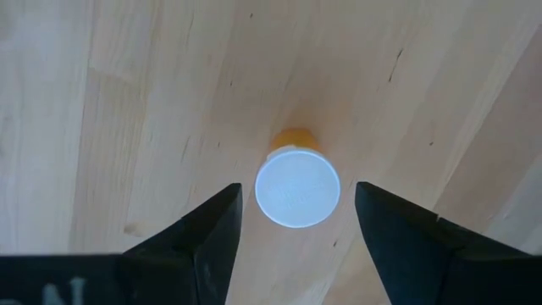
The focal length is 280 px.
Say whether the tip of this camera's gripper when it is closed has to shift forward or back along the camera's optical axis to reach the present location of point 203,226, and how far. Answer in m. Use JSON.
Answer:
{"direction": "back", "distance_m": 0.038}

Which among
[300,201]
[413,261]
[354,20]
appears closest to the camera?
[413,261]

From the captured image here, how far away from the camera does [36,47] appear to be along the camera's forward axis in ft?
0.637

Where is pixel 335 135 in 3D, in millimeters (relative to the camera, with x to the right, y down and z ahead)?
(49, -12, 202)

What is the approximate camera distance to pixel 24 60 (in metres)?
0.198

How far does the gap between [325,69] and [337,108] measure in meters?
0.029

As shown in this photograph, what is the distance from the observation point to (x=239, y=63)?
0.624ft

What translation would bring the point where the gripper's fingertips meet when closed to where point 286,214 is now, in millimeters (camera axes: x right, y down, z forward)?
(-1, 16, 40)

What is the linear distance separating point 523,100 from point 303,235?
18.5 centimetres

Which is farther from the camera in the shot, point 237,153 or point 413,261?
point 237,153

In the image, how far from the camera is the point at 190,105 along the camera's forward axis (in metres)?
0.201

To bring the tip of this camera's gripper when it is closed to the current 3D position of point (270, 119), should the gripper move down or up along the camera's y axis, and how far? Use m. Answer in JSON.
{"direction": "up", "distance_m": 0.042}

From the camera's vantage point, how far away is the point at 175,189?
221 mm

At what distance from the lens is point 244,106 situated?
19.9 cm

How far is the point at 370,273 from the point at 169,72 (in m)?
0.229

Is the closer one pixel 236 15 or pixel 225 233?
pixel 225 233

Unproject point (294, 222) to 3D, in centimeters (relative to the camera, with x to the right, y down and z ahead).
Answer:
(1.4, 3.9, 15.0)

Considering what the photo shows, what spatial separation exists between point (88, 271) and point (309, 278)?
23.3cm

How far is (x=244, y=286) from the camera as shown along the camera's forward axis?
246 millimetres

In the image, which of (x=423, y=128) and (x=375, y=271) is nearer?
(x=423, y=128)

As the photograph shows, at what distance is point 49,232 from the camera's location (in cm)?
23.9

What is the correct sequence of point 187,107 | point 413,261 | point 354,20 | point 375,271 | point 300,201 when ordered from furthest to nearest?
point 375,271 → point 187,107 → point 354,20 → point 300,201 → point 413,261

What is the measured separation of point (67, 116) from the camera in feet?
0.682

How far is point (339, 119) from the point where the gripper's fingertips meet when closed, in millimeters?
106

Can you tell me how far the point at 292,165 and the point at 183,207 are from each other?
0.404ft

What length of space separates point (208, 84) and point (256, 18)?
0.180 feet

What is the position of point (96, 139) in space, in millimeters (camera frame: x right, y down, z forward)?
(-133, -9, 212)
